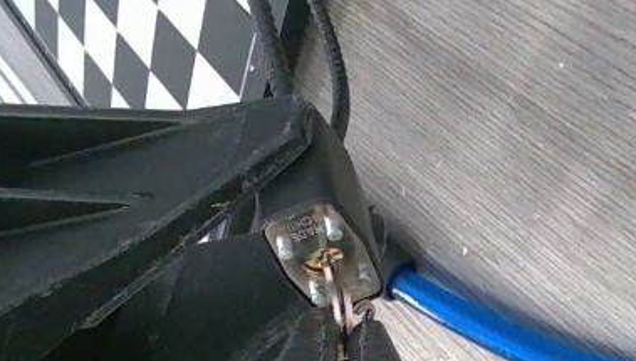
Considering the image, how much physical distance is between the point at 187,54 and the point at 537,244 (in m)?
0.186

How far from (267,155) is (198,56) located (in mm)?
201

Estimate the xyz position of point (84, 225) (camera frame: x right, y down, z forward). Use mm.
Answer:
(-48, 10, 154)

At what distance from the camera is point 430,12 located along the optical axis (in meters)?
0.248

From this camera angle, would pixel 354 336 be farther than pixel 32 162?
No

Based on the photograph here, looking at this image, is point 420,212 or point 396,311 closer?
point 420,212

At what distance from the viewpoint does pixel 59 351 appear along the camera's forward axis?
0.179 meters

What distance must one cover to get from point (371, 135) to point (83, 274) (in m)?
0.167

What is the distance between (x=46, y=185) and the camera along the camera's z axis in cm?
17.0

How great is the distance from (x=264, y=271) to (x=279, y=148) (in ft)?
0.148

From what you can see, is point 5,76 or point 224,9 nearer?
point 224,9

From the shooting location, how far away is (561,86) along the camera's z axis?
0.214 metres

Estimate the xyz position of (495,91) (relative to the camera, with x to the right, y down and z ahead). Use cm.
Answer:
(5.7, -2.8, 23.3)

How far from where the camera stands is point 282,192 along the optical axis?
5.67 inches

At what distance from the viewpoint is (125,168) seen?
0.531 feet

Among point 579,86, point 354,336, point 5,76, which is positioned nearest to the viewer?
point 354,336

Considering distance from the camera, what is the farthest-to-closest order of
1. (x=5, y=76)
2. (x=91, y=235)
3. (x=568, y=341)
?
(x=5, y=76)
(x=568, y=341)
(x=91, y=235)

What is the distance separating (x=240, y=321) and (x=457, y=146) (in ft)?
0.372

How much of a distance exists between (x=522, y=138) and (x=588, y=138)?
2.4 centimetres

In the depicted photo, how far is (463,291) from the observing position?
266mm

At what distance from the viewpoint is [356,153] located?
0.295 metres

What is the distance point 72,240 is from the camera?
0.153 m

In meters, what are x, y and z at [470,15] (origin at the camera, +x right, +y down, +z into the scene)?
(0.049, -0.052, 0.235)
